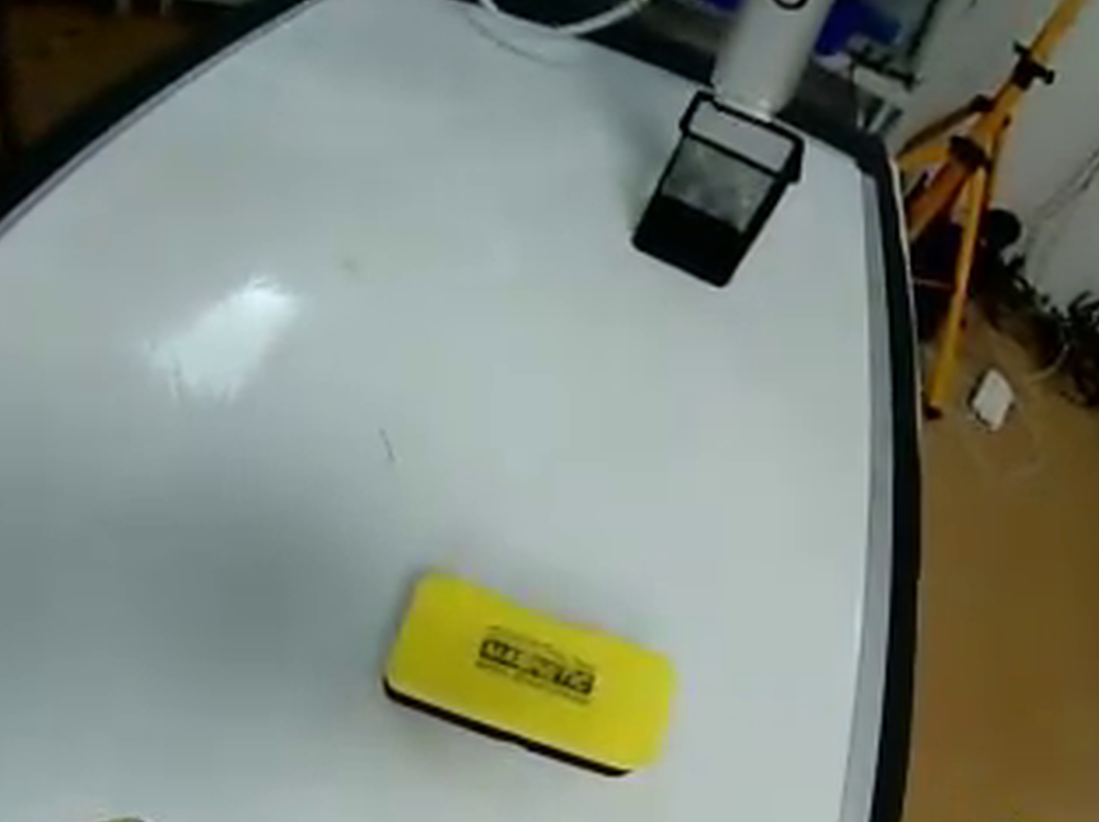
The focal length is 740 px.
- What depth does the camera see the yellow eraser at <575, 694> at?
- 28.1 centimetres.
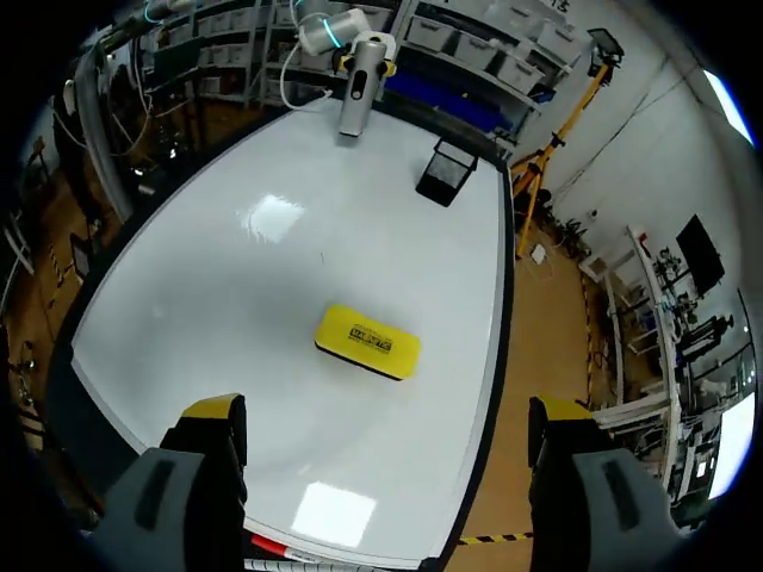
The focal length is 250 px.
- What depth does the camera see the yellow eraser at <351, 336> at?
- 25.9 centimetres.
